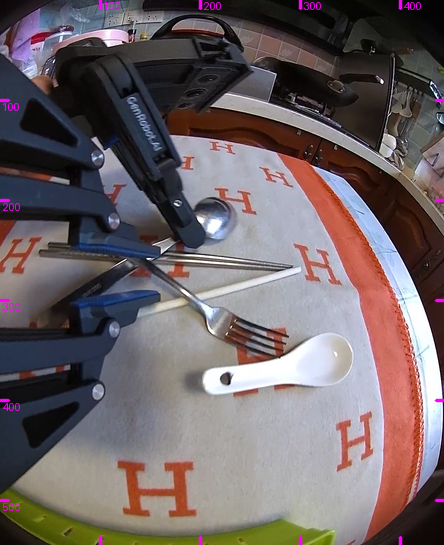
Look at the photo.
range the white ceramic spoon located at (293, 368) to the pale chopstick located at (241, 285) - 7.3 centimeters
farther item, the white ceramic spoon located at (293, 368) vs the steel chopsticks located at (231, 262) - The steel chopsticks
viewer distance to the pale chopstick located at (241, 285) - 16.0 centimeters
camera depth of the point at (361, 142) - 45.0 centimeters
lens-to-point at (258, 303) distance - 15.5 centimeters
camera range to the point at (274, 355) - 13.2 centimeters
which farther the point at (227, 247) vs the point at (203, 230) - The point at (227, 247)
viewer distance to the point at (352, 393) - 11.8 centimeters
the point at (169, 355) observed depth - 12.2 centimeters
